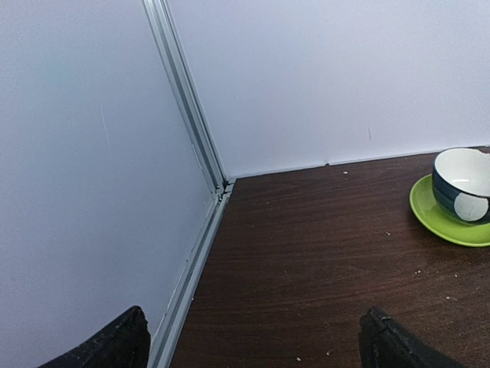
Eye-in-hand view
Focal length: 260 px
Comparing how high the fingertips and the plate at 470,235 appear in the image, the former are lower.
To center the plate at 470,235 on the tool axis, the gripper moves 25 cm right and 5 cm down.
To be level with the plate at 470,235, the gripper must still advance 12 cm.
